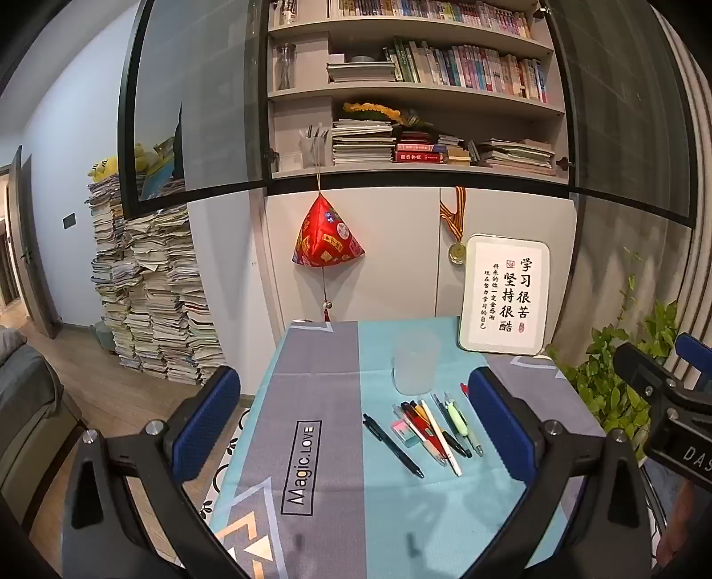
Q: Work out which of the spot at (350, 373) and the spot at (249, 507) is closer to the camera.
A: the spot at (249, 507)
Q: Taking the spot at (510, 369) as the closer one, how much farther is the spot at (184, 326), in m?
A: 0.543 m
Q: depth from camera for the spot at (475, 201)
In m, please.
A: 0.732 m
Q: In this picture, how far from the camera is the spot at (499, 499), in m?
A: 0.229 m
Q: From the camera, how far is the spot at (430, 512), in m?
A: 0.234 m
